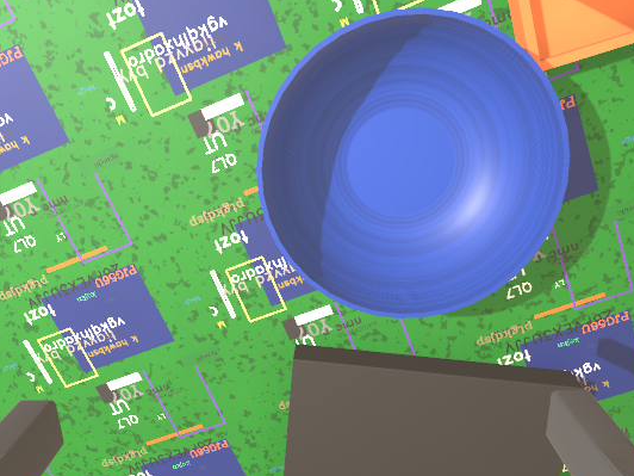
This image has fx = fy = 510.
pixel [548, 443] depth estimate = 36.4 cm.
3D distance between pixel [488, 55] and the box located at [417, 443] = 26.4 cm.
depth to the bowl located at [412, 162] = 33.2 cm.
